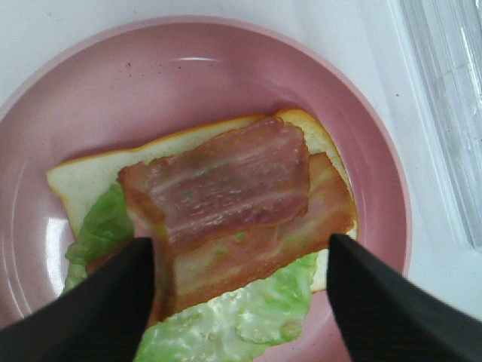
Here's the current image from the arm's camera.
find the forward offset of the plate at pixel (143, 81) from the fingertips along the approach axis 82 mm
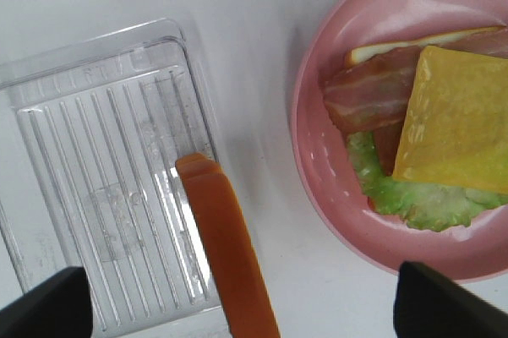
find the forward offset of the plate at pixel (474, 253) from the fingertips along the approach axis 149 mm
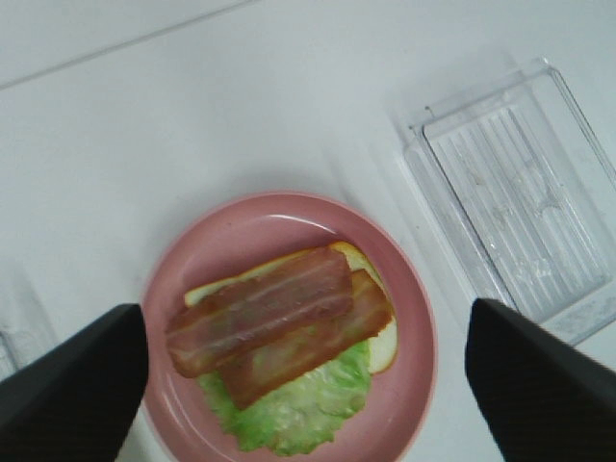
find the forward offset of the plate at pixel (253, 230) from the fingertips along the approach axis 224 mm
